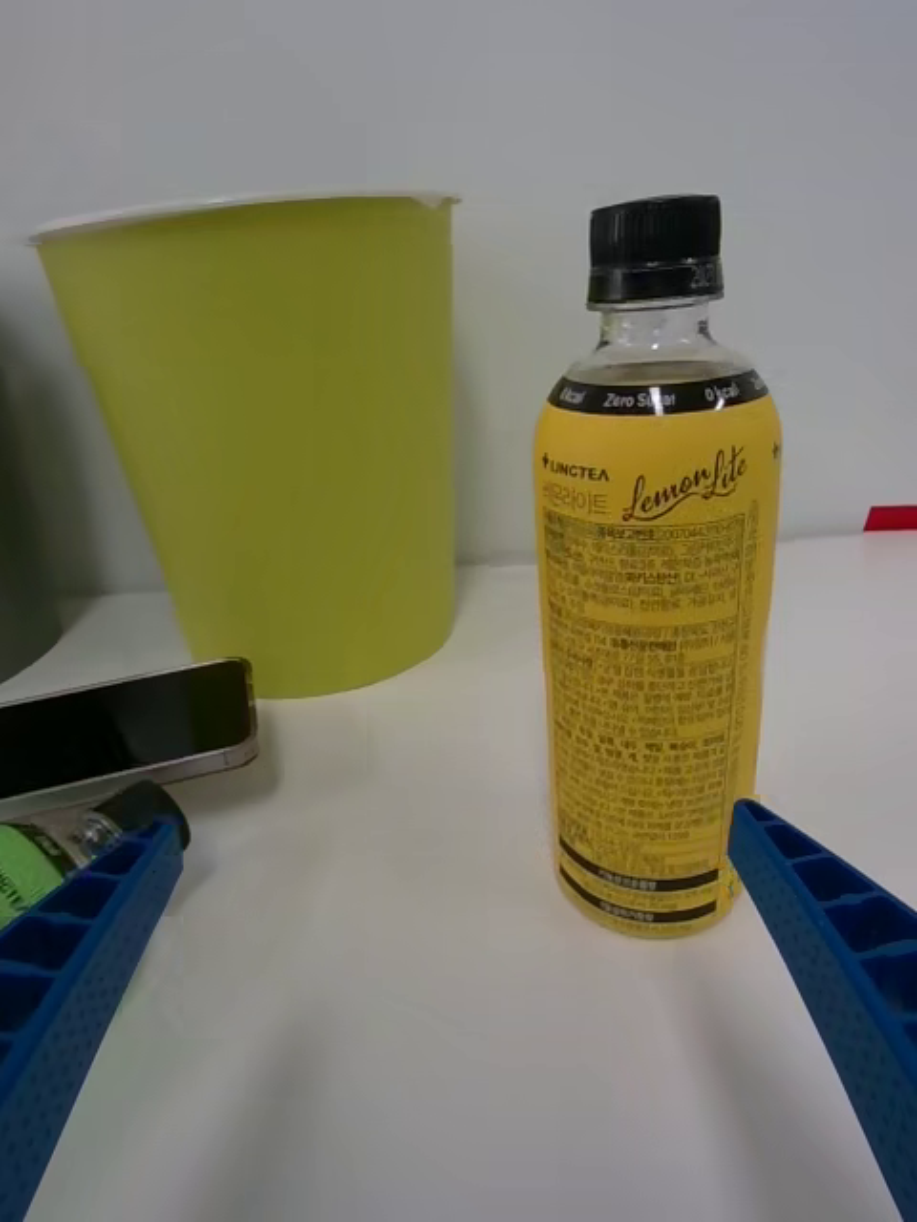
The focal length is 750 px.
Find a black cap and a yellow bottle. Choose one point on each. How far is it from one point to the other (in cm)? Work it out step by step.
Black cap: pixel (660, 249), depth: about 16.3 cm
Yellow bottle: pixel (658, 485), depth: about 17.0 cm
Gap across the image: about 5.1 cm
Depth gap = 17.0 - 16.3 = 0.7 cm
Distance = sqrt(gap across the image^2 + depth gap^2) = sqrt(5.1^2 + 0.7^2) = 5.1 cm
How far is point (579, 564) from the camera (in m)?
0.19
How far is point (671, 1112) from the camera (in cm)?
18.7
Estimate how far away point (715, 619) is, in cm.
18.5
